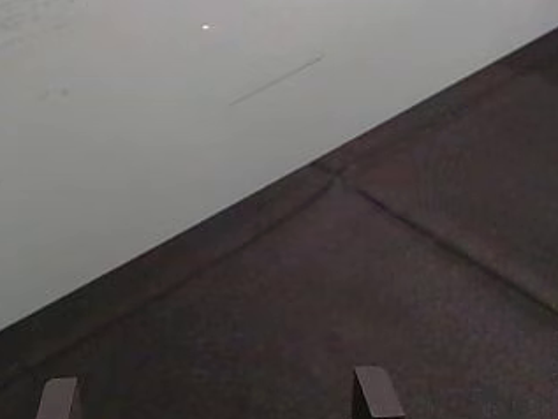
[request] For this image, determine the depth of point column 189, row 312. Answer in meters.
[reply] 0.492
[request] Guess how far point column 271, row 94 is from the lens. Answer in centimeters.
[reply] 72.7
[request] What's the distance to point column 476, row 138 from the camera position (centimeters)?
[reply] 54.0
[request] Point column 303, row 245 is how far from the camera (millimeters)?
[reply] 511
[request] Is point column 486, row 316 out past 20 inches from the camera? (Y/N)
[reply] N
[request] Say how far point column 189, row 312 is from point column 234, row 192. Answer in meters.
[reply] 0.277
